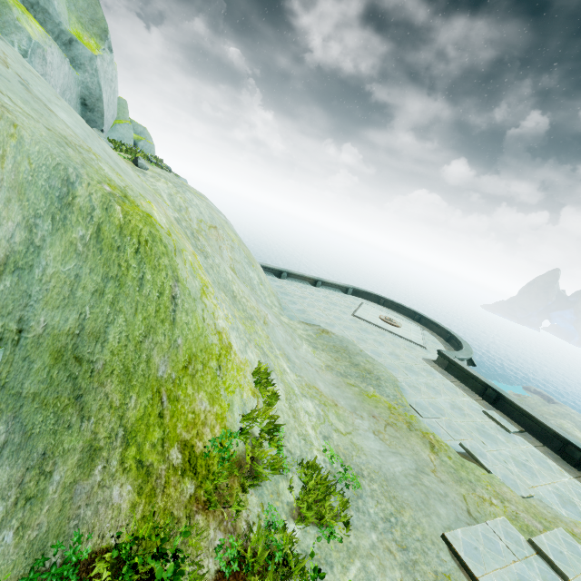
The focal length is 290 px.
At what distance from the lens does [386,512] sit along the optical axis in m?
6.33

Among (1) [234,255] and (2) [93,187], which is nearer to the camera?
(2) [93,187]

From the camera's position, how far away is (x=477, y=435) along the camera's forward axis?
12016 mm

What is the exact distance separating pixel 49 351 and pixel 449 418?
45.7ft

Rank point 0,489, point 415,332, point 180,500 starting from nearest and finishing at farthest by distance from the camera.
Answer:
1. point 0,489
2. point 180,500
3. point 415,332

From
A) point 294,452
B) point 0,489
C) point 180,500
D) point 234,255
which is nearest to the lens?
point 0,489

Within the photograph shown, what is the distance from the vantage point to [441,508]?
23.0ft

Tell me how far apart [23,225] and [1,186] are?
0.43m

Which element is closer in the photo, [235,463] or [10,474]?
[10,474]

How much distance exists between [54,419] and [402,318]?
27625 millimetres

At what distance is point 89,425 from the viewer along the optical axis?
3.52m

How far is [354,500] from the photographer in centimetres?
628

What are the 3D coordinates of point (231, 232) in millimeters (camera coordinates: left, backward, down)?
(3568, -17703, -3513)

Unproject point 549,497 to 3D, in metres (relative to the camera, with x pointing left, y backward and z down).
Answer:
(-8.74, -9.80, 7.00)

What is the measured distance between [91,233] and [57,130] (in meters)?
1.64

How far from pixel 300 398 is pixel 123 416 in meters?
5.08

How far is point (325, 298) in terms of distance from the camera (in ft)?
80.9

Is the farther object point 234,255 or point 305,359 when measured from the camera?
point 234,255

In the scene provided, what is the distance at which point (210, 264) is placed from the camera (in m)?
8.01

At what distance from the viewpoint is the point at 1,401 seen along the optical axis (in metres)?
3.14

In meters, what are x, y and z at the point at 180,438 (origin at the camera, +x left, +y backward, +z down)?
(1.63, -4.29, 2.19)

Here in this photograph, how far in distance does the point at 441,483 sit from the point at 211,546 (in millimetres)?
6611

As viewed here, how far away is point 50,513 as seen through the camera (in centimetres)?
320
